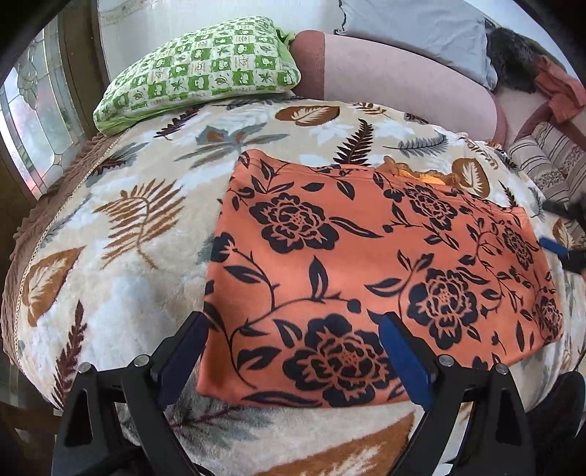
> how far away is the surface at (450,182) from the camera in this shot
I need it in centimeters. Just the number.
27.8
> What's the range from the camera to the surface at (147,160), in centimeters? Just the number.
30.4
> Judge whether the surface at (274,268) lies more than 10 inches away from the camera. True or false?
false
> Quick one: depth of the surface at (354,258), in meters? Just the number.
0.181
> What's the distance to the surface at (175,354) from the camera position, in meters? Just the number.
0.075
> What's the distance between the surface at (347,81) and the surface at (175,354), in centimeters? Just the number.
65.8
